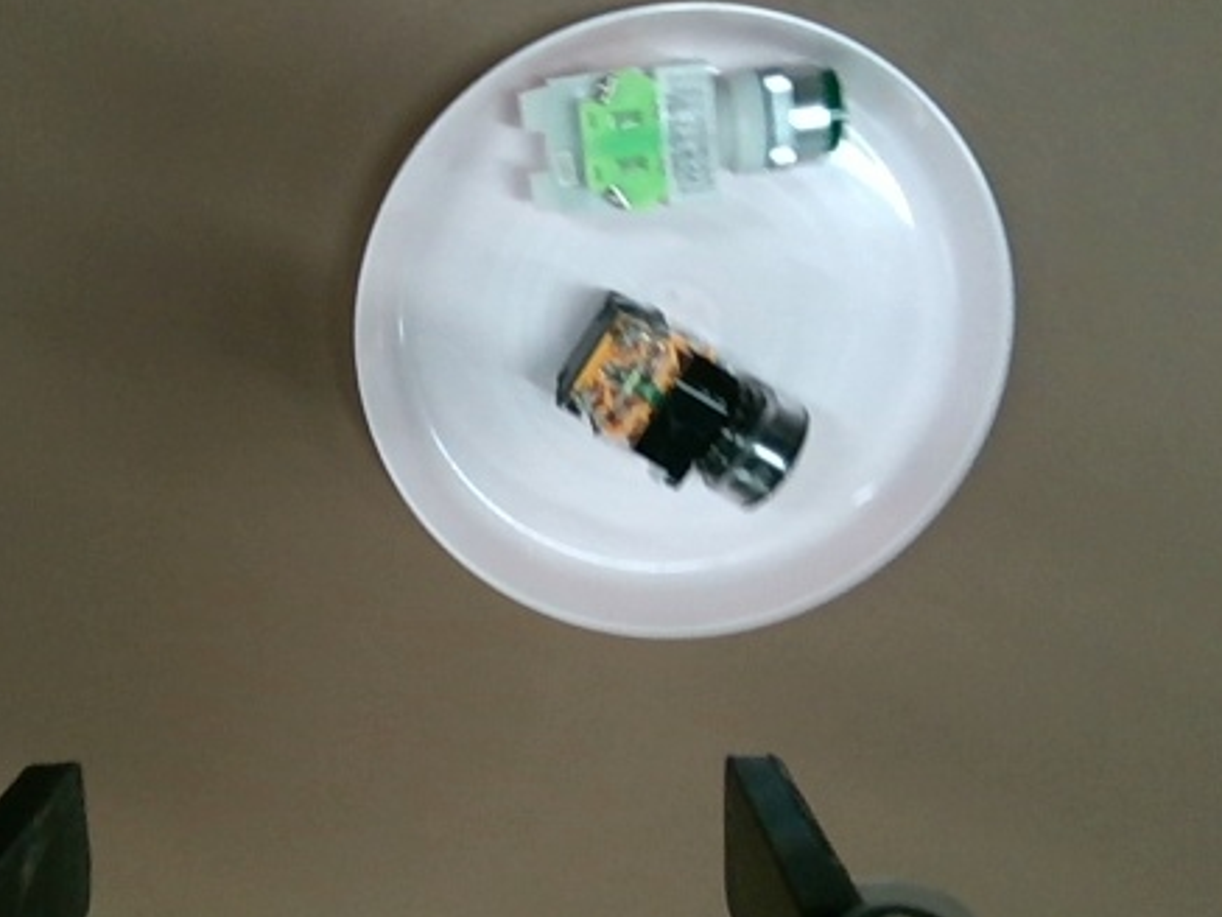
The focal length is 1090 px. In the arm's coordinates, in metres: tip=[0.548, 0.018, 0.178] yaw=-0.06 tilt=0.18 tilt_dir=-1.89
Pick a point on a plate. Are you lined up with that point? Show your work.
Plate: pixel (845, 280)
Where the gripper would land: (459, 420)
Gap right in the picture ≈ 0.112 m
Gap up in the picture ≈ 0.042 m
Picture right, in the arm's axes = (cos(yaw), sin(yaw)) = (cos(-0.06), sin(-0.06)) = (0.998, -0.060)
Picture up, in the arm's axes = (-sin(yaw), cos(yaw)) = (0.060, 0.998)
Move = gap right * picture right + gap up * picture up = 0.112 * (0.998, -0.060) + 0.042 * (0.060, 0.998) = (0.114, 0.035) m
Target = tip + move = (0.548, 0.018) + (0.114, 0.035) = (0.662, 0.053) m
Length of the move = sqrt(0.114^2 + 0.035^2) = 0.119 m
Lined up (within 0.02 m)? 0.119 >= 0.02, so no
